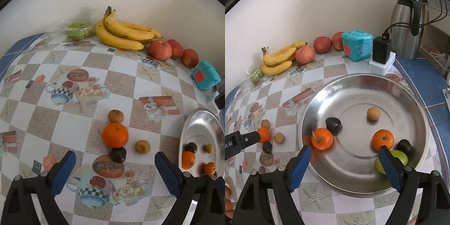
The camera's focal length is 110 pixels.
Seen from the camera, which is farther off, the spot at column 303, row 44 or the steel tray located at column 410, row 96? Use a full sentence. Between the spot at column 303, row 44 and the steel tray located at column 410, row 96, the greater distance from the camera belongs to the spot at column 303, row 44.
how far apart the steel tray located at column 410, row 96 and the spot at column 303, row 44
Measure in inches. Use a full sentence. The steel tray located at column 410, row 96 and the spot at column 303, row 44 are 15.9 in apart.
Find the depth of the spot at column 380, row 167. Measure in inches. Use a full sentence. From the viewpoint of this photo, the spot at column 380, row 167 is 5.1 in away.
quick check: the spot at column 277, row 133 or the spot at column 318, row 205 closer to cam? Use a full sentence. Between the spot at column 277, row 133 and the spot at column 318, row 205, the one that comes first in depth is the spot at column 318, row 205.
distance camera the spot at column 339, row 142
Measure in inches. Use a full sentence. The spot at column 339, row 142 sits 7.4 in from the camera.
What's the depth to the spot at column 382, row 159? Measure in inches. Use a full sentence. The z-distance from the camera to the spot at column 382, row 159 is 3.5 in.
The spot at column 341, row 179 — depth? Measure in inches. Use a full sentence. From the viewpoint of this photo, the spot at column 341, row 179 is 5.5 in away.
